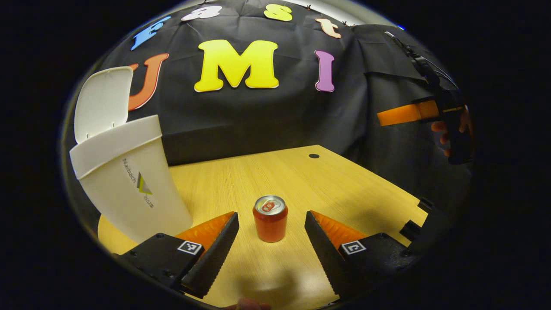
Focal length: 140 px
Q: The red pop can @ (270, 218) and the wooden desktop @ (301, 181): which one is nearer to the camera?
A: The red pop can.
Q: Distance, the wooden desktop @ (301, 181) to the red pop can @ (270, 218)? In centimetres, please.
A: 26.8 centimetres.
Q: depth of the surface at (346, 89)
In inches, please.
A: 25.8 inches.
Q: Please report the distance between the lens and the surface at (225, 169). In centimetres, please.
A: 51.3 centimetres.
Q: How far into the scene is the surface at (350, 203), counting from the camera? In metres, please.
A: 0.335 metres.
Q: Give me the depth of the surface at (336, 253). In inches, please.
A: 2.4 inches.
